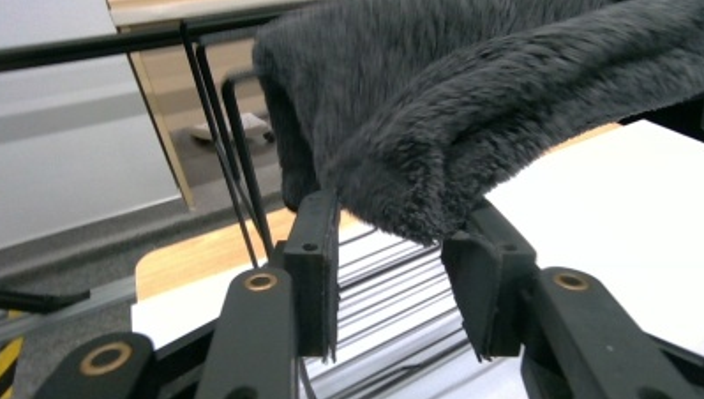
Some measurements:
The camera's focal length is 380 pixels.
Out of the spot at pixel (142, 182) and the spot at pixel (634, 89), which one is the farther away?
The more distant is the spot at pixel (142, 182).

Which of the spot at pixel (203, 188) and the spot at pixel (64, 332) is at the front, depth-wise?
The spot at pixel (64, 332) sits closer.

Checking: how far is the spot at pixel (64, 332) from the spot at pixel (30, 240) in cm? No need to be exact.
That's roughly 37 cm.

How far into the scene is the spot at pixel (459, 323), counting from the camera in cm? No need to be exact.
Maybe 35 cm.

What is the depth value of the spot at pixel (145, 67) in cm? No need to be exact.
The spot at pixel (145, 67) sits about 117 cm away.

How far is the spot at pixel (142, 182) to the spot at pixel (634, 89) in cm? No need to be exact.
Around 147 cm, point to point.

Tell me the distance between the camera and the spot at pixel (30, 240). Use cm. No need to be exact.
It's roughly 124 cm from the lens.

